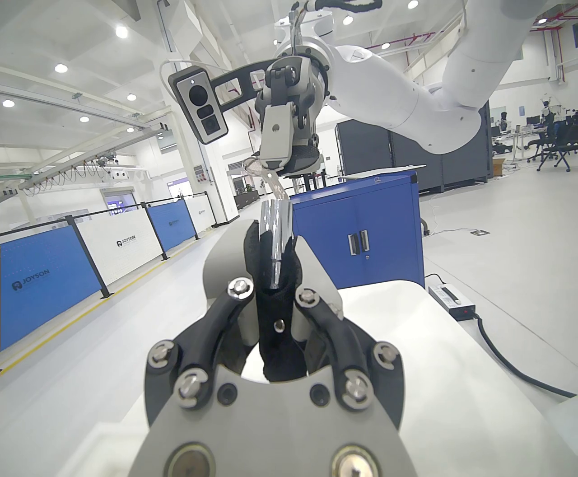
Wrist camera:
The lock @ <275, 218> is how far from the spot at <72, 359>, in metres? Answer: about 2.45 metres
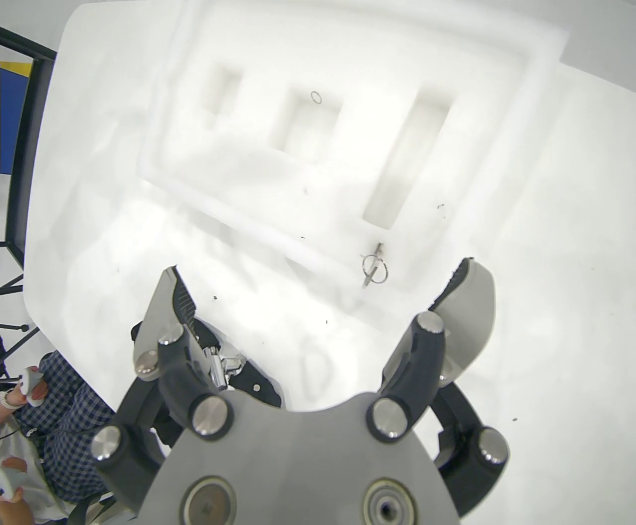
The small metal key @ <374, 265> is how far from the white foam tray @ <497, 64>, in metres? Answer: about 0.15 metres
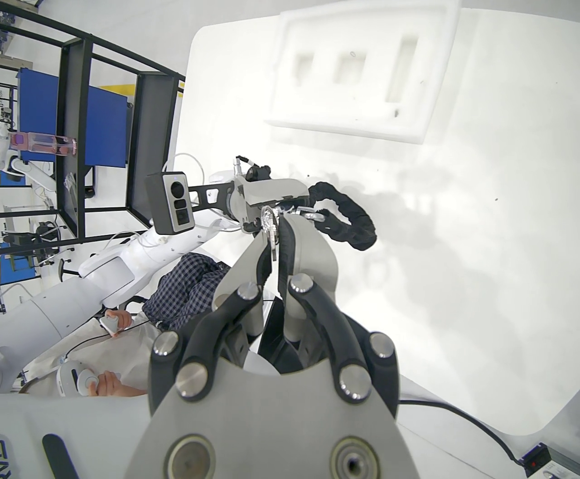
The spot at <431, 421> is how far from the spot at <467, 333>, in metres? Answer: about 1.01 metres
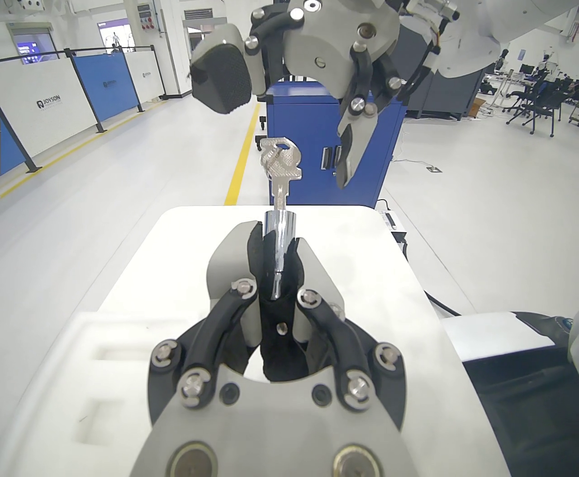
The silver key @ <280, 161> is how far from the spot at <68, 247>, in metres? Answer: about 1.89 metres
